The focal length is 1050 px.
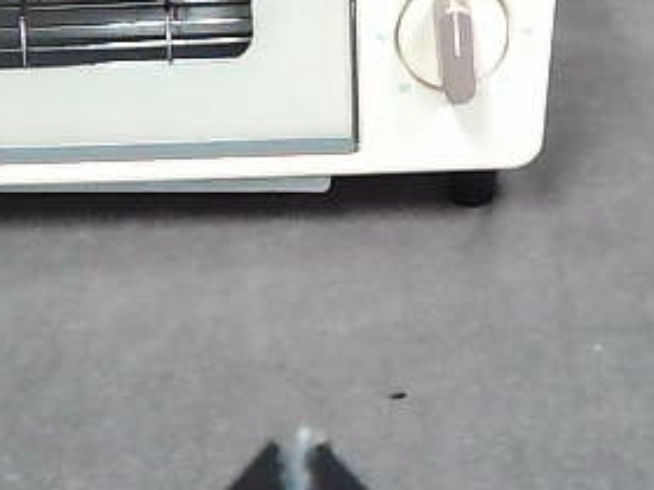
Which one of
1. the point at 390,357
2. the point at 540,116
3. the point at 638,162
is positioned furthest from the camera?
the point at 638,162

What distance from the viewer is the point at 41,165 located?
1.236 ft

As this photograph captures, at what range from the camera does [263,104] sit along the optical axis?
1.201ft

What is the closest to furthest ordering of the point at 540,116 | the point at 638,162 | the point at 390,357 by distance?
the point at 390,357 → the point at 540,116 → the point at 638,162

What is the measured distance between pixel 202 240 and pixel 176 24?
83mm

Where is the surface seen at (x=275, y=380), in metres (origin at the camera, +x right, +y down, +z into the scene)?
(-0.016, 0.042, 0.326)

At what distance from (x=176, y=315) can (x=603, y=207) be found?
0.555ft

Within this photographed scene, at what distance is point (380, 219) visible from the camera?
403 millimetres

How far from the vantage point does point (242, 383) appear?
325mm

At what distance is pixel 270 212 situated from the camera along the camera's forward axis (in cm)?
40.9

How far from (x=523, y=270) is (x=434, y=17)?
0.094 meters

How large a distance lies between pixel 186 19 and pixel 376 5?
63 millimetres

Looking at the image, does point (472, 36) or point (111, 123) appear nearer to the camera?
point (472, 36)

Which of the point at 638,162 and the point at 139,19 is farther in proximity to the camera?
the point at 638,162

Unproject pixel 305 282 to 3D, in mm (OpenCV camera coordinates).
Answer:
(-7, 13, 369)

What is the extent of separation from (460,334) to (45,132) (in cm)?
16.0

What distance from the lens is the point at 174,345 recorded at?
341 mm

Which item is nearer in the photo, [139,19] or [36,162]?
[139,19]

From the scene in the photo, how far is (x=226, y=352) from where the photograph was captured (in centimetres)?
33.7

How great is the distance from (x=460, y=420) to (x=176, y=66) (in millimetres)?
152

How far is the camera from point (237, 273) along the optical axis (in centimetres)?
37.4

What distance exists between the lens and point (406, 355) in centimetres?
33.5

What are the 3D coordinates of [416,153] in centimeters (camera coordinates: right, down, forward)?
(3.1, -3.2, 37.4)
